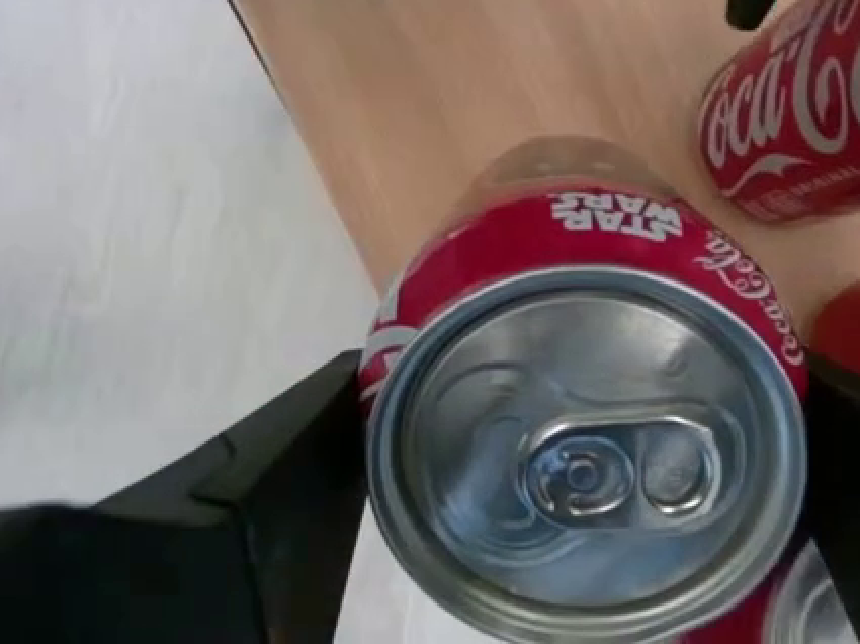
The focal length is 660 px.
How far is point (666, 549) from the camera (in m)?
0.085
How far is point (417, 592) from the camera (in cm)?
34.9
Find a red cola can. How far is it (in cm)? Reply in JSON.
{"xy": [583, 371], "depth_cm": 8.3}
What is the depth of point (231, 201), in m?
0.353
